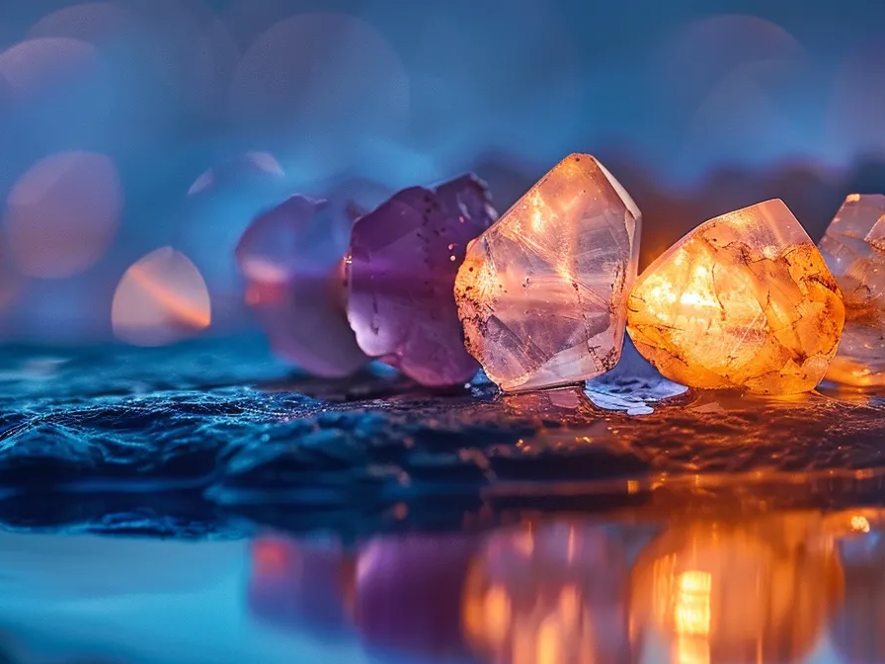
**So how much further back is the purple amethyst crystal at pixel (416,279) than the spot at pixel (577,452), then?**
30 millimetres

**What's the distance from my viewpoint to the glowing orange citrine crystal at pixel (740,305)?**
163 millimetres

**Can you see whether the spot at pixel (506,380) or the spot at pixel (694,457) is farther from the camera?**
the spot at pixel (506,380)

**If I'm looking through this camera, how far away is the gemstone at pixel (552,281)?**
164 millimetres

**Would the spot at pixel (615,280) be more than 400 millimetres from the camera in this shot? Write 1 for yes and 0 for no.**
0

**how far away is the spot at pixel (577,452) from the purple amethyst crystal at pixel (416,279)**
39 millimetres

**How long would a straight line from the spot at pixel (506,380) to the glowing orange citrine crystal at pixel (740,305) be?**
27 millimetres

